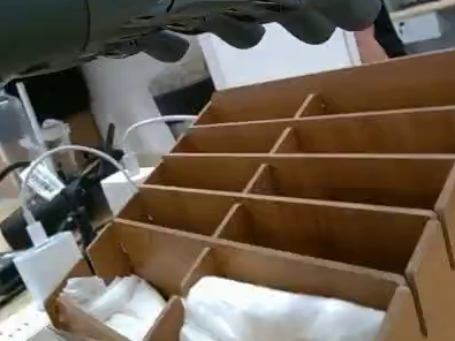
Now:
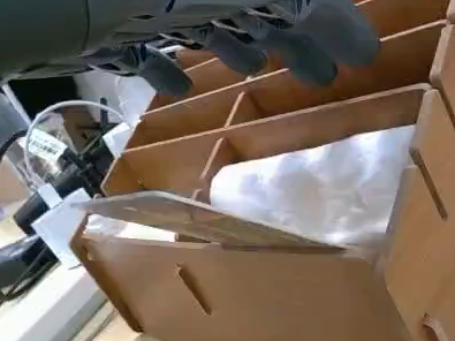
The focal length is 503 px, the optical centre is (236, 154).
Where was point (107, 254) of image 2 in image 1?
[78, 321]
